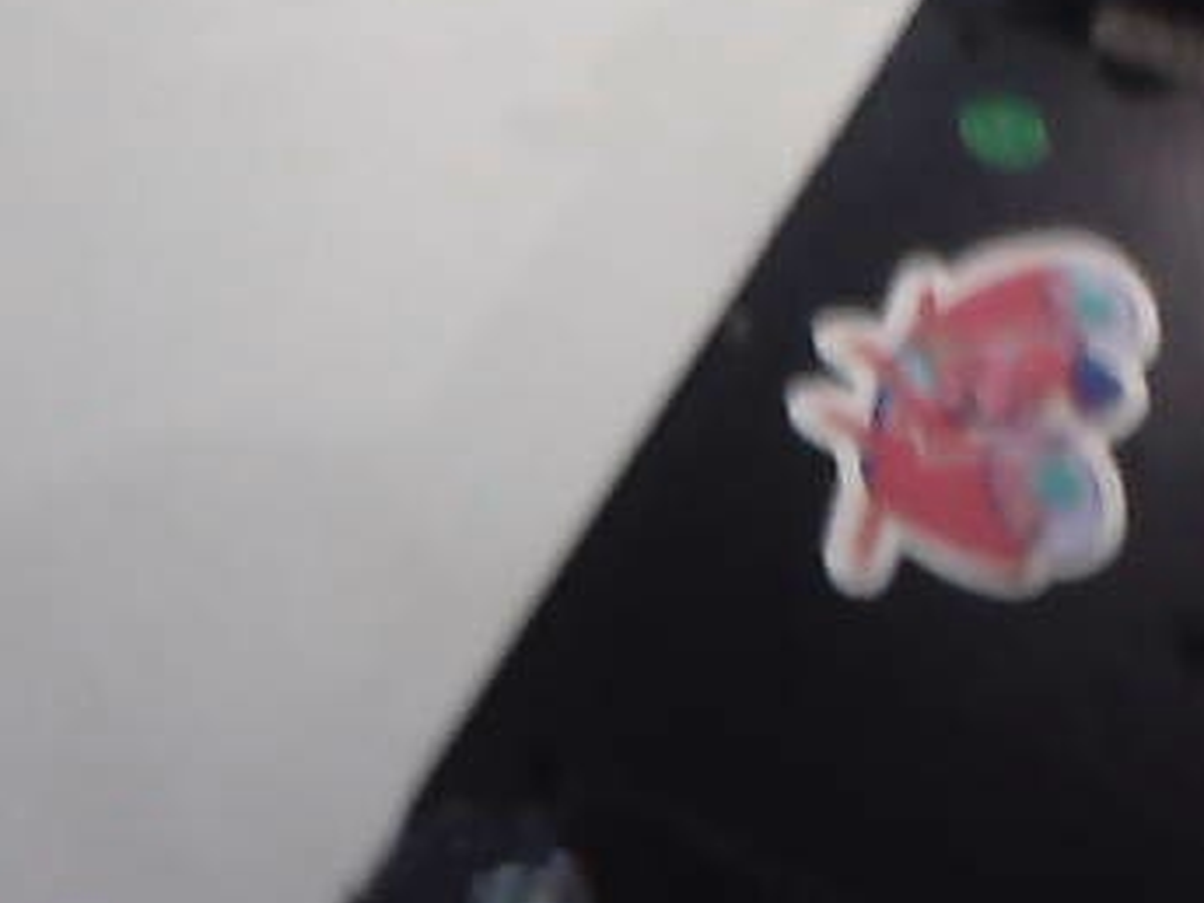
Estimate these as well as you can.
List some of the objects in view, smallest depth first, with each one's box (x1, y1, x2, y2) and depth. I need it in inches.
red butterfly sticker: [788, 231, 1158, 598]; 6.3 in
green round sticker: [956, 94, 1050, 172]; 7.4 in

